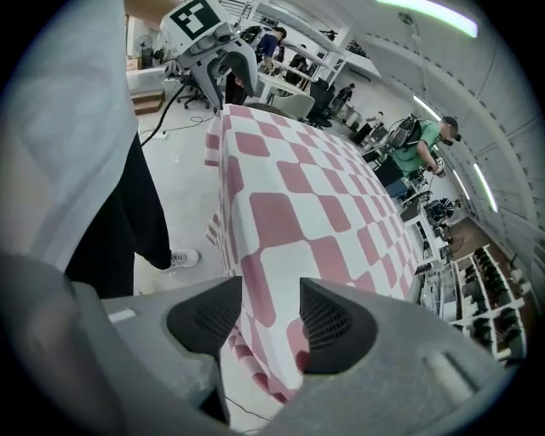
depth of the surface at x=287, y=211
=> 20.3 cm.
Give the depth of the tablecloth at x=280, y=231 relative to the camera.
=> 18.2 cm.
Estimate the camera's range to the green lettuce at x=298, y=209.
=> Green lettuce not visible.
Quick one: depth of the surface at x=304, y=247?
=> 18.3 cm.
